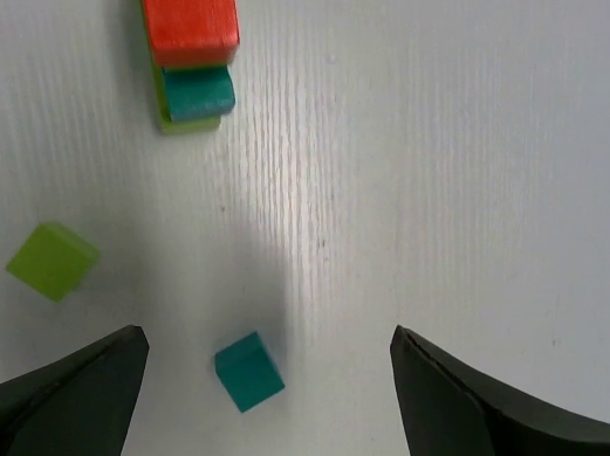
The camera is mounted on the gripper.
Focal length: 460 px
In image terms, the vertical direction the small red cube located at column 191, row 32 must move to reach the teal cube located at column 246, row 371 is down.
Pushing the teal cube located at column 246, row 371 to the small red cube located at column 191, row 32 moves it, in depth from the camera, closer
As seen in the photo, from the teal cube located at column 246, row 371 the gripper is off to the right.
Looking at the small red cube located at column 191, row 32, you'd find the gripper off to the right in this shot.
